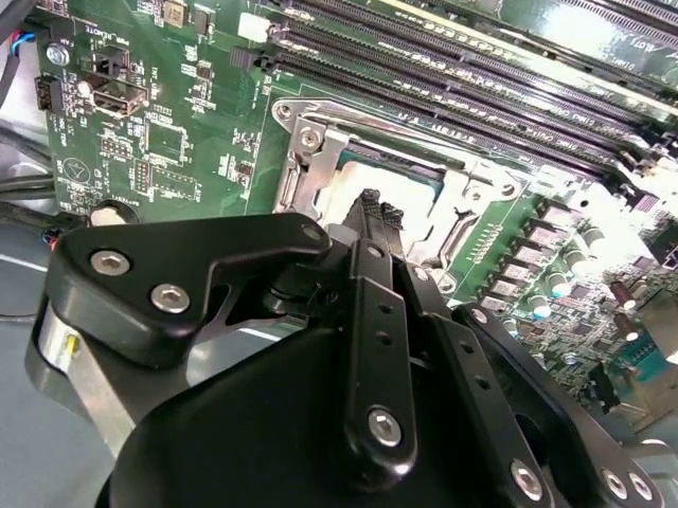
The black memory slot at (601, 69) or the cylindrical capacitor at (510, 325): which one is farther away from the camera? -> cylindrical capacitor
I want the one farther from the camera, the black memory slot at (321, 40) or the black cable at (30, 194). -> black cable
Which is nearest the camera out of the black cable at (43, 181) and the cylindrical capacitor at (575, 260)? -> cylindrical capacitor
